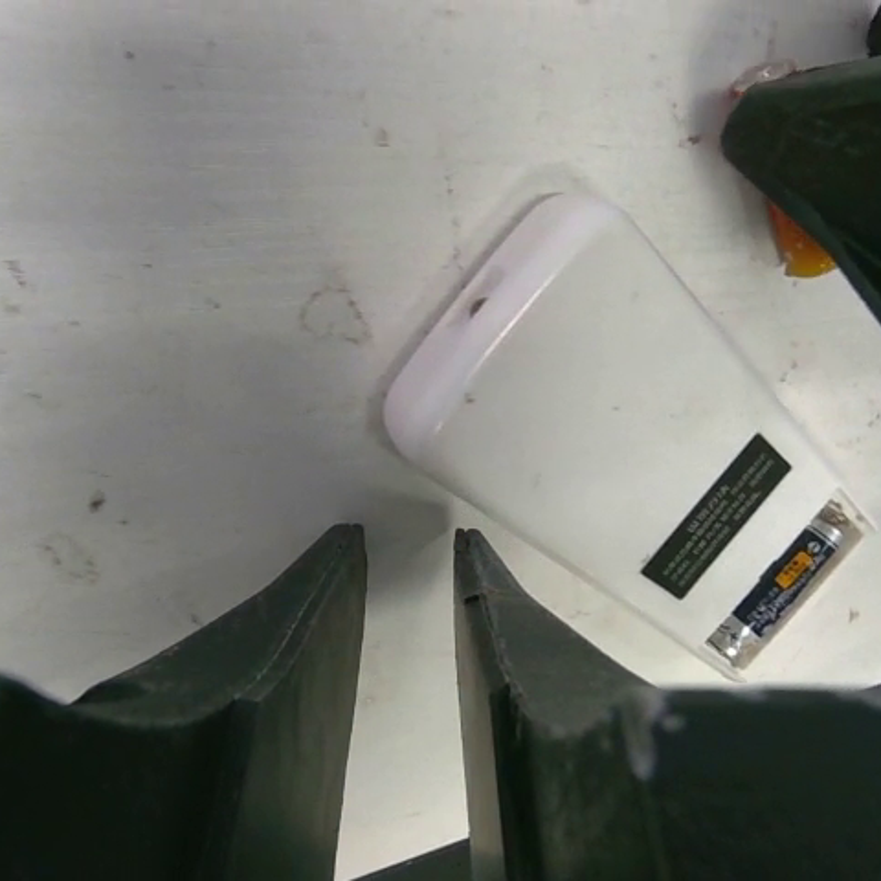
side shift to align with the black label at (733, 500) - Right: 2.6 in.
the black label at (733, 500) forward separation from the jaw tips along the gripper's axis - 0.6 in.
